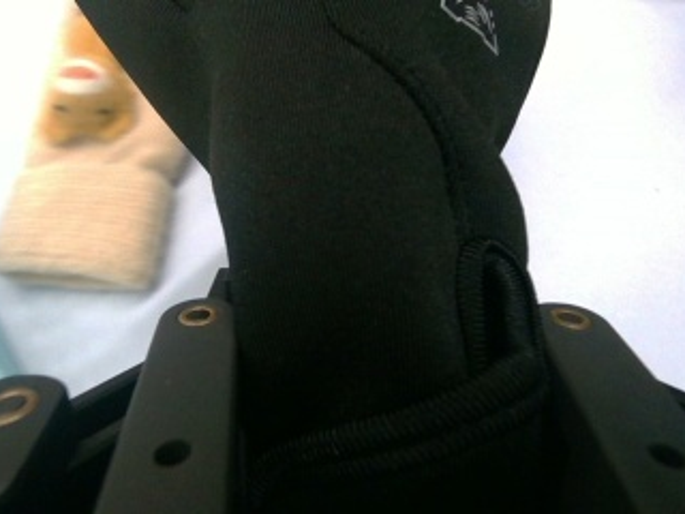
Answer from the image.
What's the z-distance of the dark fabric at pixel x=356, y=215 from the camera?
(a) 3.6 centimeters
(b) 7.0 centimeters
(b)
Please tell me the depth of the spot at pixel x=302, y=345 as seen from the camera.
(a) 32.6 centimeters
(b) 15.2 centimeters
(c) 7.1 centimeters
(c)
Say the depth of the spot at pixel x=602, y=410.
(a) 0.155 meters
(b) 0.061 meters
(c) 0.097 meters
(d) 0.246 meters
(b)
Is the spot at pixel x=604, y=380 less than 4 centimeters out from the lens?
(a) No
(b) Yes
(a)
